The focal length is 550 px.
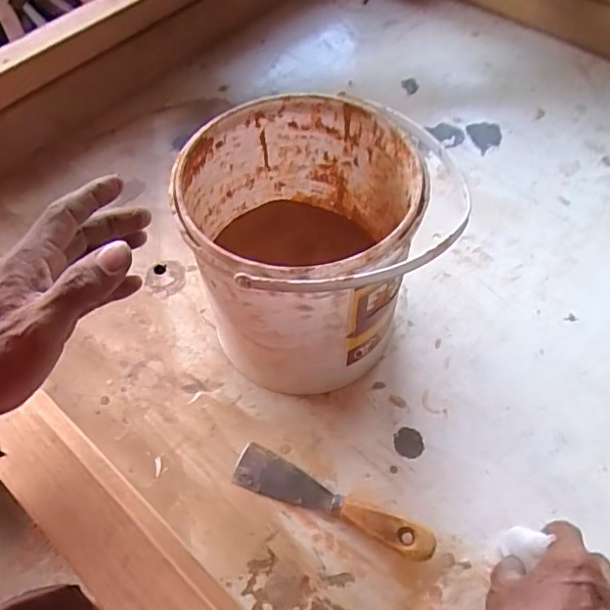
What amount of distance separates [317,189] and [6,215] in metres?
0.379

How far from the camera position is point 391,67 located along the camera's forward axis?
751 mm

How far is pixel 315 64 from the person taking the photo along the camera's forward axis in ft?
2.622

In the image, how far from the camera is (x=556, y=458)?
46.7cm

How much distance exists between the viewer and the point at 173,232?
0.592 m

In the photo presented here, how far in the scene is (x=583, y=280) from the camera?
1.850 ft

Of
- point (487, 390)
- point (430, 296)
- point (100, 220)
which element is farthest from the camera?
point (430, 296)

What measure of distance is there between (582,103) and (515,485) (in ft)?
1.686

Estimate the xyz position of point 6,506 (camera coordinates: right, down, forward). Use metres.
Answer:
(-0.692, 0.468, 1.263)

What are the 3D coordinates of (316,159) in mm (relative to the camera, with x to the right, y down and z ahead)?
(10, -130, 487)

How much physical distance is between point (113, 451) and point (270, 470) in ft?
0.465

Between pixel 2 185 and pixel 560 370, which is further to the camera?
pixel 2 185

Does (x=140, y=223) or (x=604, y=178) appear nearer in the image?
(x=140, y=223)

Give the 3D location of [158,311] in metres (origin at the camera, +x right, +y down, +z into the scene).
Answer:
(-0.148, 0.006, 0.553)

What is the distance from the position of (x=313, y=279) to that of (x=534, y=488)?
0.904 feet

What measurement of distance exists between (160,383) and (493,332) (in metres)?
0.324

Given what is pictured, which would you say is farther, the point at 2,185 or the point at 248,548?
the point at 2,185

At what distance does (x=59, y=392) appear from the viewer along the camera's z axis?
51.8 cm

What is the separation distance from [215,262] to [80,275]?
8.2 cm

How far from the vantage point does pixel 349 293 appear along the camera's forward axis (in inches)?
14.67

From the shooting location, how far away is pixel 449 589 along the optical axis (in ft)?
1.367

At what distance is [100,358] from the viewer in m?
0.533

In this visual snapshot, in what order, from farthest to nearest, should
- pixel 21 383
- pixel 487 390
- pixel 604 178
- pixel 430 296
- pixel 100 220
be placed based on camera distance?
pixel 604 178 > pixel 430 296 > pixel 487 390 > pixel 100 220 > pixel 21 383
